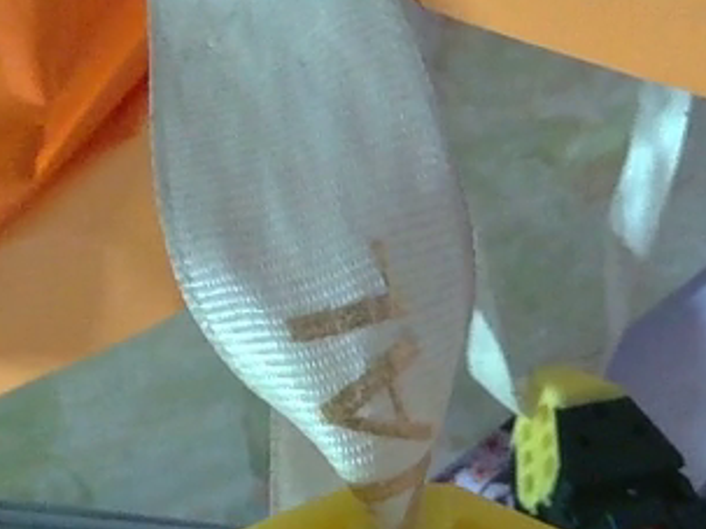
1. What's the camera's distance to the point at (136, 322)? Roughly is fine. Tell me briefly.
Maybe 21 centimetres.
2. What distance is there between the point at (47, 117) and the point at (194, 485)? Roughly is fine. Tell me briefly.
Roughly 34 centimetres in a straight line.
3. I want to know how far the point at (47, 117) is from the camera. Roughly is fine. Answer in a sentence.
The point at (47, 117) sits about 19 centimetres away.
